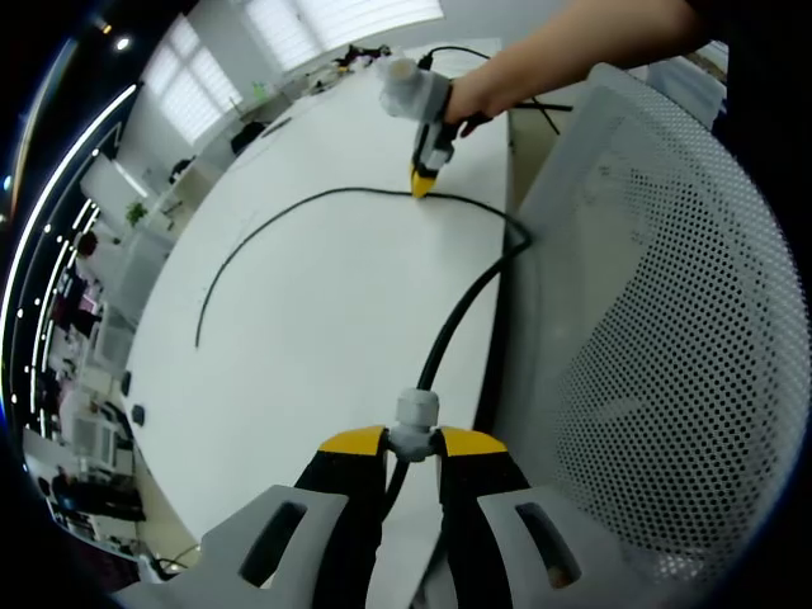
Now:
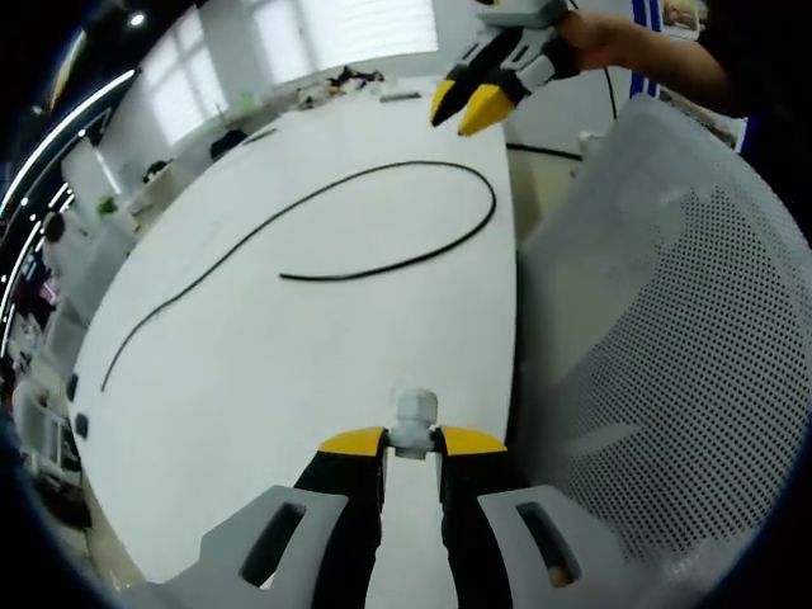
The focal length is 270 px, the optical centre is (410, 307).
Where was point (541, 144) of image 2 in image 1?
[564, 98]
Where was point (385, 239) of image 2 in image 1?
[388, 225]
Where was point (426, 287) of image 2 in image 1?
[422, 268]
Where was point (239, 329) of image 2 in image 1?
[273, 314]
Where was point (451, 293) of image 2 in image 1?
[442, 272]
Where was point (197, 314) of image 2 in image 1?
[238, 305]
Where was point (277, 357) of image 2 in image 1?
[304, 335]
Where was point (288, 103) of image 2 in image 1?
[301, 88]
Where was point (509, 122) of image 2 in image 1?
hidden
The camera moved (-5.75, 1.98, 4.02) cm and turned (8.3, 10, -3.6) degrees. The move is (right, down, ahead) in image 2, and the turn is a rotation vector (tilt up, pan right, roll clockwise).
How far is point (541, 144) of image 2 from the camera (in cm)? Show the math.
Same point in image 1: (564, 98)
Lens distortion: too large to triangulate
Depth by eye ~ 176.7 cm
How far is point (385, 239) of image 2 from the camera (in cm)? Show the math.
Same point in image 1: (388, 225)
Lens distortion: small
Corrected for the turn = (388, 225) rotated by (-8.3, -10, 3.6) degrees = (345, 262)
Shift in x = 345 - 385 = -40 px
Pixels from centre = 345 - 410 = -65 px
Depth = (focal length * move right - pixels from centre * move ahead) / shift = (270 * (-5.75) - (-65) * 4.02) / (-40) = (-1552.5 - (-261.3)) / (-40) = -1291.2 / (-40) = 32.3 cm
